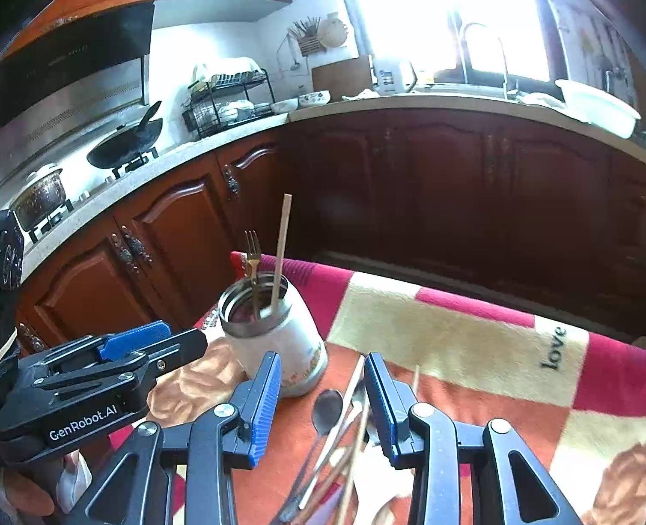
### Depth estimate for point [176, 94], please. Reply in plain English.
The depth is 1037 mm.

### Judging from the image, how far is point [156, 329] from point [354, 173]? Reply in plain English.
Around 982 mm, point to point.

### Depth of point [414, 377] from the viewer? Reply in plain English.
Somewhere near 275 mm.

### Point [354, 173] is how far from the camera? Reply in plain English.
I'd estimate 1021 mm.

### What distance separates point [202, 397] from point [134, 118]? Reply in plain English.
I get 1301 mm.

